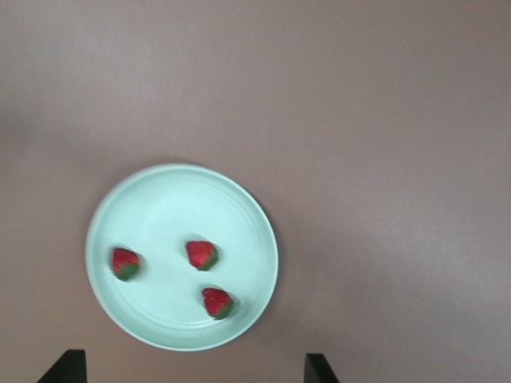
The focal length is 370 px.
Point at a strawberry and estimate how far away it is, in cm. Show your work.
Position in the image: (217, 301)
Opposite edges: (204, 289), (228, 313)
Size in the image = √((228 - 204)² + (313 - 289)²) = 34 px
Real size ≈ 3.6 cm
Depth = focal length · real size / size in the image = 370 · 3.6 / 34 = 39.2 cm
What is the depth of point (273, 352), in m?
0.428
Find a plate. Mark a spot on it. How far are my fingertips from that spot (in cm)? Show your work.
Where the fingertips would meet: pixel (196, 374), depth ≈ 16.4 cm
Plate: pixel (166, 206), depth ≈ 39.5 cm
Forward = object depth - fingertip depth = 39.5 - 16.4 = 23.1 cm
Right of the fingertips ≈ -4.6 cm
Down from the fingertips ≈ -9.2 cm
Straight-line distance = √(forward² + right² + down²) = √(23.1² + (-4.6)² + (-9.2)²) = 25.3 cm
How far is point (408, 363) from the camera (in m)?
0.422
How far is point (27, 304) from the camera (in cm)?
43.3
